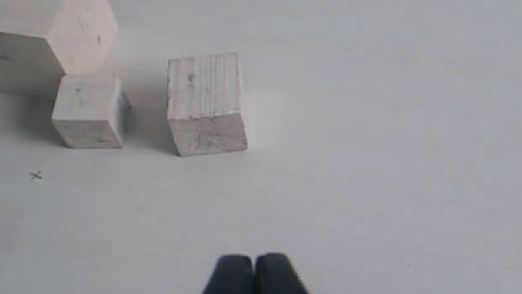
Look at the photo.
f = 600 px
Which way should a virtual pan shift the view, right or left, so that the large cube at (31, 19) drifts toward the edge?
Right.
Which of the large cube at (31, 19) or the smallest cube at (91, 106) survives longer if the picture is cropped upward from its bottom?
The large cube.
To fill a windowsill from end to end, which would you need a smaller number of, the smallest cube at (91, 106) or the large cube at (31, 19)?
The large cube.
